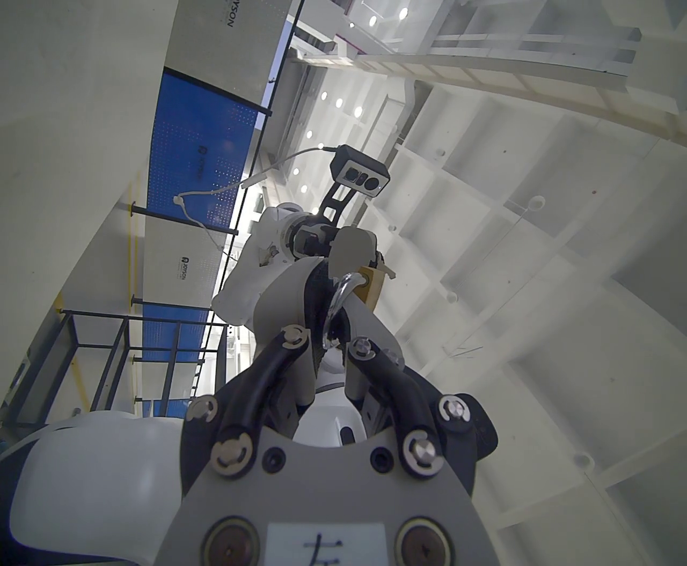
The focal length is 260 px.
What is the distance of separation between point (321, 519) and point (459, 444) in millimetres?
40

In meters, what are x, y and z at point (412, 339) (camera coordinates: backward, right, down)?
(-5.017, 1.543, 1.099)

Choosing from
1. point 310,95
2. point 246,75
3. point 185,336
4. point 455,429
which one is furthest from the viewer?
point 310,95

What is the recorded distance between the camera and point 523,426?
319.6 cm

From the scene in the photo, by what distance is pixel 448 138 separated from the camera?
4307 millimetres

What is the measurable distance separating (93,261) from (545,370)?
4980mm

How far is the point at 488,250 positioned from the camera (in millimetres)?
4034

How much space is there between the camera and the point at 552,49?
10.169 ft

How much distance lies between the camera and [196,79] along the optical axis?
207.7 cm

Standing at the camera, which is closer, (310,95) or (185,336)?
(185,336)

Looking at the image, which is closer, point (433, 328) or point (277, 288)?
point (277, 288)

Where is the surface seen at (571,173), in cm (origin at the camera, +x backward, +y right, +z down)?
(-311.6, 308.2, -141.4)

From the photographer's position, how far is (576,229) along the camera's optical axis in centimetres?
297.6

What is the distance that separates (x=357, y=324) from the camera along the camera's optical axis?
0.367ft

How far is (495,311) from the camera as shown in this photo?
366.5 centimetres

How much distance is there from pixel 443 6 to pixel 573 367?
19.500 feet

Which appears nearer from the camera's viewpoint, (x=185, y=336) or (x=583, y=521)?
(x=583, y=521)

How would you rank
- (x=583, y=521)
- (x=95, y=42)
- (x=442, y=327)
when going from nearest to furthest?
(x=95, y=42)
(x=583, y=521)
(x=442, y=327)

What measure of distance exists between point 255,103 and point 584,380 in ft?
15.03

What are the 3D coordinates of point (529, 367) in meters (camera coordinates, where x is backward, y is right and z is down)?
(-3.305, 2.608, 1.128)

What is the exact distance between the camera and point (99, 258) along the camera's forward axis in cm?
213.2

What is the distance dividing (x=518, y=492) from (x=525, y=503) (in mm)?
135

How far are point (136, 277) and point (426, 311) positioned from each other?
4602 millimetres
